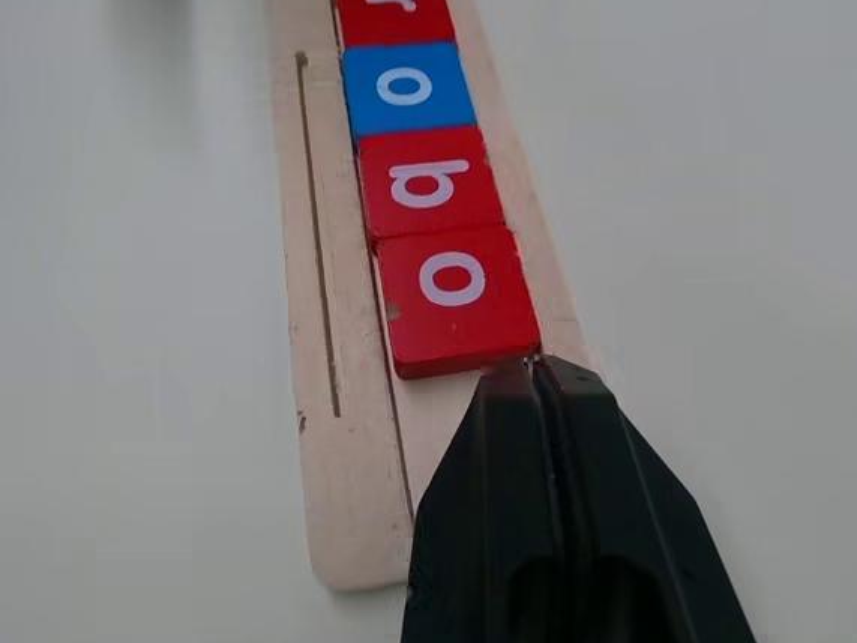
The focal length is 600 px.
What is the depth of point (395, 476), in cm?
11.6
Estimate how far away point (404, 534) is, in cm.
11.2
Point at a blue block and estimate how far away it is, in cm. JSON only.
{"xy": [401, 87], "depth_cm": 15.5}
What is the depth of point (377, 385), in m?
0.12
